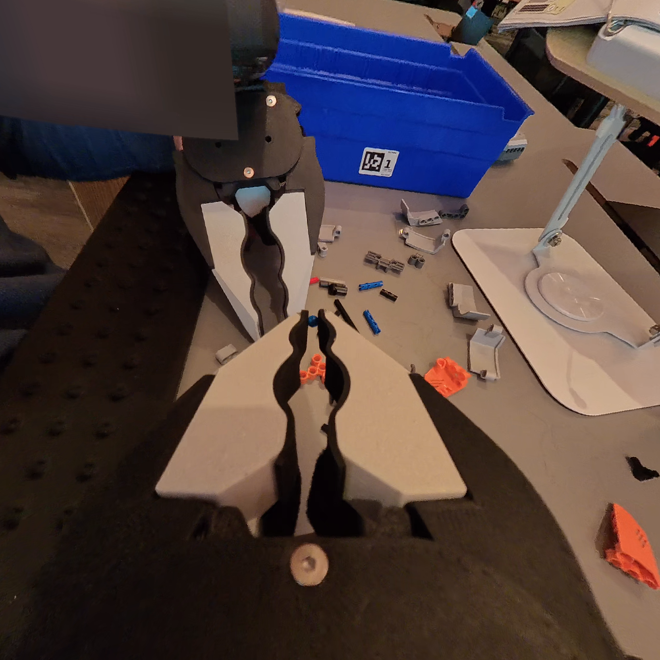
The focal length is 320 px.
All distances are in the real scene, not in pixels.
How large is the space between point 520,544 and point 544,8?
1.295ft

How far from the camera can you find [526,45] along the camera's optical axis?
2163 millimetres

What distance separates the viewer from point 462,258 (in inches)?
13.72

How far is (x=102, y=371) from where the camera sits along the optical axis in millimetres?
187

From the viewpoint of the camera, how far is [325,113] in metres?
0.335

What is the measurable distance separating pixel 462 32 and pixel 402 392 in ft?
5.246

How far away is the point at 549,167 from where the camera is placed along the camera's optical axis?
21.10 inches

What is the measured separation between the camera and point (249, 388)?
8.7 centimetres

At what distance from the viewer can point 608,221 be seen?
458 mm

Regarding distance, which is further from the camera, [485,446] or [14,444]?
[14,444]

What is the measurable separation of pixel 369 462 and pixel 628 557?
0.224m

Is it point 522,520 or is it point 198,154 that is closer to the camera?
point 522,520

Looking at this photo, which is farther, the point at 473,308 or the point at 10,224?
the point at 10,224

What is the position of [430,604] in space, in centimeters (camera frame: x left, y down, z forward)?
(-1.4, 3.9, 4.4)

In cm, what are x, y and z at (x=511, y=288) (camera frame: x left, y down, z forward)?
(-18.0, -4.0, 33.1)

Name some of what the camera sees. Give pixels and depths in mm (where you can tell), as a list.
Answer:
- orange panel (629, 548): 187 mm
- blue pin (312, 320)
- blue bin (406, 128): 352 mm

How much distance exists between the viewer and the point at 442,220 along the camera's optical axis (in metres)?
0.382

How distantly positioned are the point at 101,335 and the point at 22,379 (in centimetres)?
4.7
